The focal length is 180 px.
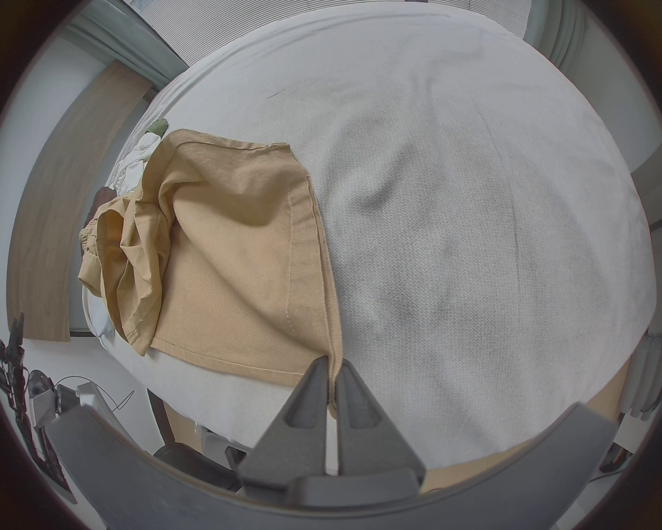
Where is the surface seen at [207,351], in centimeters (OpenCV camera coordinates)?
(-11.9, 8.3, 14.2)

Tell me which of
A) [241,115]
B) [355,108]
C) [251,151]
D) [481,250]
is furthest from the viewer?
[241,115]

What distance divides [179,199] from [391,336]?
0.749ft

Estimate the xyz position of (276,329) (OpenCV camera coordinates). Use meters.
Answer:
(-0.039, 0.046, 0.122)

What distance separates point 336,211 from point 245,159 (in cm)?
8.9

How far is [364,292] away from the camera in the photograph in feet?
0.41

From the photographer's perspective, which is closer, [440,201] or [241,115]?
[440,201]

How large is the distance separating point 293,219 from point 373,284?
0.255 feet

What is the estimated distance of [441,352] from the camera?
0.11m

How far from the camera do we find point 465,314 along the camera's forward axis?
0.346 ft

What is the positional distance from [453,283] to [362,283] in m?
0.07

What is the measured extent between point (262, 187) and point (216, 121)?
24.6cm

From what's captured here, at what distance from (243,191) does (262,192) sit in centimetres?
1.5

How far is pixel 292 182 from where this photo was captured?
13.5 centimetres

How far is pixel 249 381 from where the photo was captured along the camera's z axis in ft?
0.43

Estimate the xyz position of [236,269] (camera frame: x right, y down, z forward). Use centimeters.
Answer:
(-7.0, 0.3, 12.4)

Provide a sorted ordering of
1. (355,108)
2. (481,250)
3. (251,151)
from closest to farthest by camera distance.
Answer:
(481,250) → (251,151) → (355,108)

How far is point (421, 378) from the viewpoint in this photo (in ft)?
0.35

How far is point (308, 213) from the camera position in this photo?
13.4 centimetres

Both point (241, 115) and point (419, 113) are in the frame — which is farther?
point (241, 115)

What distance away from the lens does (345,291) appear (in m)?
0.12

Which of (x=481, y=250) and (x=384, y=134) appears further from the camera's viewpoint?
(x=384, y=134)

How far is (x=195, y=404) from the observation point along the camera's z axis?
5.78 inches
